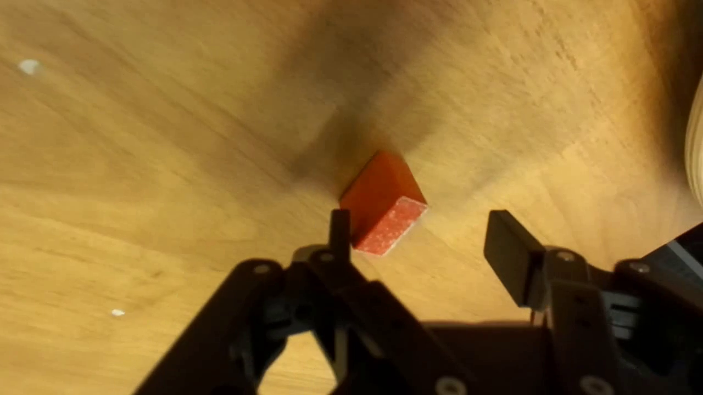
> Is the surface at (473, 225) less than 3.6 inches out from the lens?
No.
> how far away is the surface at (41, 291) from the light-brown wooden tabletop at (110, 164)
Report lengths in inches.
3.1 inches.
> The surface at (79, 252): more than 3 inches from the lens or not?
Yes.
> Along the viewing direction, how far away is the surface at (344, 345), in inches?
4.0 inches.
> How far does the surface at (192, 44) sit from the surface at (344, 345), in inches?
3.9 inches.
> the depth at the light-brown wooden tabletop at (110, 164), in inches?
5.6 inches.
